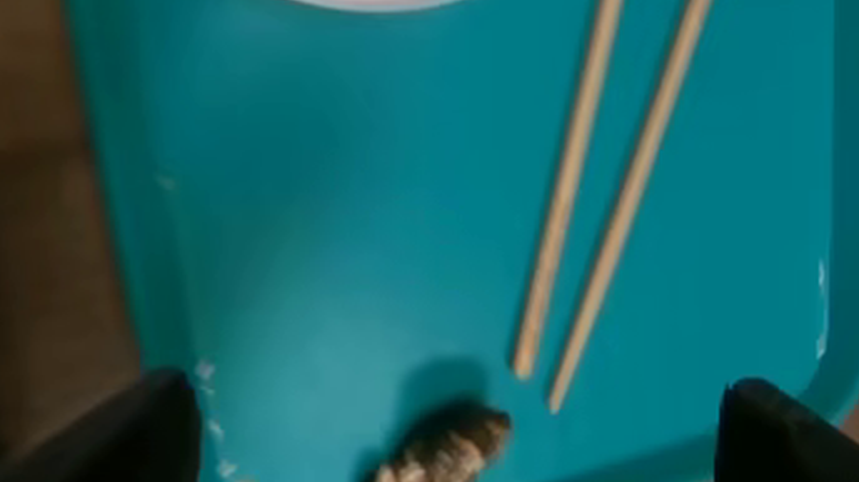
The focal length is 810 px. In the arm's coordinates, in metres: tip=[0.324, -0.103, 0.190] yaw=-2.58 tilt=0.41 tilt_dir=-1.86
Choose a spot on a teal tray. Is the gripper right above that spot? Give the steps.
Teal tray: at (328, 143)
Going straight down, the gripper lands at: (282, 117)
Offset right in the image ≈ 0.016 m
Offset up in the image ≈ -0.010 m
Image right, in the arm's axes = (cos(yaw), sin(yaw)) = (cos(-2.58), sin(-2.58)) = (-0.846, -0.533)
Image up, in the arm's axes = (-sin(yaw), cos(yaw)) = (0.533, -0.846)
Move = offset right · image right + offset up · image up = 0.016 · (-0.846, -0.533) + (-0.010) · (0.533, -0.846) = (-0.019, 0.000) m
New position = tip + move = (0.324, -0.103) + (-0.019, 0.000) = (0.305, -0.103) m
Distance to move = √((-0.019)² + 0.000²) = 0.019 m
Lined up (within 0.02 m)? 0.019 < 0.02, so yes
